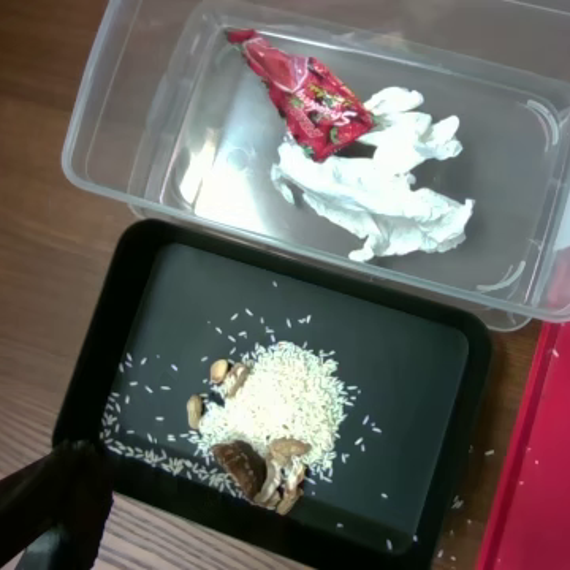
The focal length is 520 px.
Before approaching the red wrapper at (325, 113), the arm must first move 2.2 cm left and 2.2 cm up.
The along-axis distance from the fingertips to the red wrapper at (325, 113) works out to 31.1 cm.
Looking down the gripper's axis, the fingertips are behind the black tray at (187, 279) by 28.4 cm.
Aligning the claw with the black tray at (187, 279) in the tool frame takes 12.8 cm left and 9.6 cm down.
